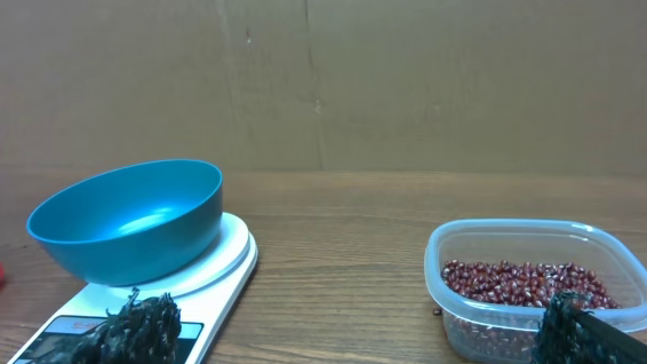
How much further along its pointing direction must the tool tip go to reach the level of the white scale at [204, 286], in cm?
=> Still 20.2 centimetres.
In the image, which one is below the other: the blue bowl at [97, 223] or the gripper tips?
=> The gripper tips appear below the blue bowl at [97, 223] in the image.
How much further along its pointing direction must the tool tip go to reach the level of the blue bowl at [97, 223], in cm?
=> Still 26.7 centimetres.
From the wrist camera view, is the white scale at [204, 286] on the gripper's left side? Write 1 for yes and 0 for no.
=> 1
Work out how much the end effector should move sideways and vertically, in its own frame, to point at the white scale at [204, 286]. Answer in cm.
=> Move the gripper 15.0 centimetres left and 16.3 centimetres down.
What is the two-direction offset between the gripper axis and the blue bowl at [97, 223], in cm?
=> To line the gripper up with the blue bowl at [97, 223] in its own frame, it should move 28.7 centimetres left and 13.5 centimetres down.
